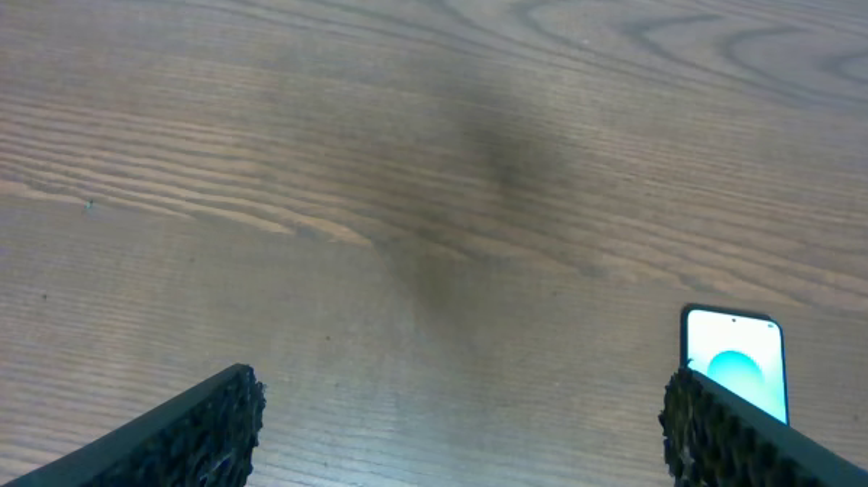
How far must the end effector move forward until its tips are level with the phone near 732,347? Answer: ~203 mm
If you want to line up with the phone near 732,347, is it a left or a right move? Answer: Right
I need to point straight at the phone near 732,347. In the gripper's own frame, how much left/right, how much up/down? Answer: Right 198 mm, down 162 mm
